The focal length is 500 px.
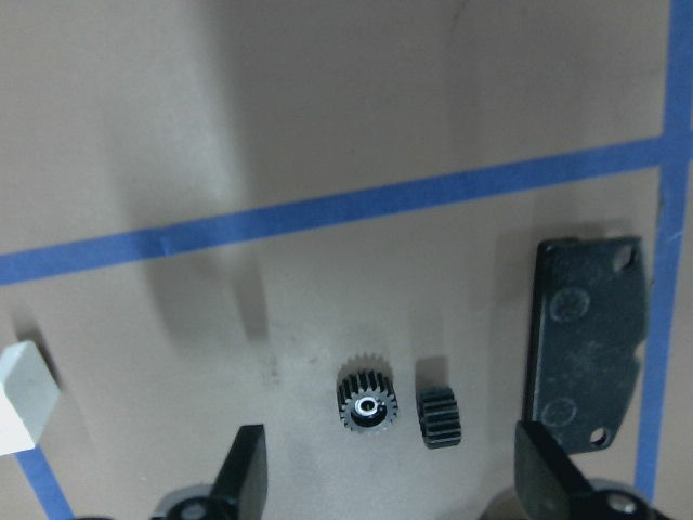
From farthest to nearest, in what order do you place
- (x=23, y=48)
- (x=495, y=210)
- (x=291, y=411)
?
(x=291, y=411)
(x=495, y=210)
(x=23, y=48)

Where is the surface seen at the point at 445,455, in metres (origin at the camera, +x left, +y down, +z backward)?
(-0.039, 0.079, -0.206)

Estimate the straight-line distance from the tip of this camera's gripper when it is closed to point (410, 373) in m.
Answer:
0.04

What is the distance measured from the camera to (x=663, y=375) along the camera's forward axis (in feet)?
0.67

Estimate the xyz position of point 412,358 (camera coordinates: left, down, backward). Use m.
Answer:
(-0.023, 0.036, -0.188)

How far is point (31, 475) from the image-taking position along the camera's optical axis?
18.9 centimetres

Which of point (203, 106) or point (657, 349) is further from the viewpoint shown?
point (657, 349)

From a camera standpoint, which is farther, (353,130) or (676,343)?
(676,343)

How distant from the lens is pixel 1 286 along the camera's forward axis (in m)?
0.16

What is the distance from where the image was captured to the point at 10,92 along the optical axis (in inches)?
5.60

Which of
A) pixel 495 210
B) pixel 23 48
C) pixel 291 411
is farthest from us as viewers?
pixel 291 411

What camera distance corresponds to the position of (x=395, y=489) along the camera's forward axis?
210 millimetres

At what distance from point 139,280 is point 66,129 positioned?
51 mm

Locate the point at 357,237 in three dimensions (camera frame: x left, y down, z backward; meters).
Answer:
(-0.003, -0.008, -0.169)

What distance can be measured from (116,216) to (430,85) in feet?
0.35

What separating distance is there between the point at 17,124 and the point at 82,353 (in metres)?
0.08

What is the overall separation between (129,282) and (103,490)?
3.55 inches

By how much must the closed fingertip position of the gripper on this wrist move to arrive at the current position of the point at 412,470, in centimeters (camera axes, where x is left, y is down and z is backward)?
(-1.3, 2.9, -4.7)

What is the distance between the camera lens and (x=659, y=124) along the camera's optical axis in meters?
0.17

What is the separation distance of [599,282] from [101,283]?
0.17 m

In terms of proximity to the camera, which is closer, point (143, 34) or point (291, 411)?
point (143, 34)

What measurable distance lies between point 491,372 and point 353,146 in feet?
0.33

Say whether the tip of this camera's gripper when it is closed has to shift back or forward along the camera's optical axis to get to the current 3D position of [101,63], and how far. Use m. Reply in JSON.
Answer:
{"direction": "back", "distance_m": 0.018}

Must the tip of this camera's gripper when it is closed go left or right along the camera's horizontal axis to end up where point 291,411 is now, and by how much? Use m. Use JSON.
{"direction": "left", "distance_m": 0.034}

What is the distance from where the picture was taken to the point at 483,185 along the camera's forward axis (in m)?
0.17

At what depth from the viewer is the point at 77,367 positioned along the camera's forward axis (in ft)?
0.57

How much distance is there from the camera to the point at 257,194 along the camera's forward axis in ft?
0.53
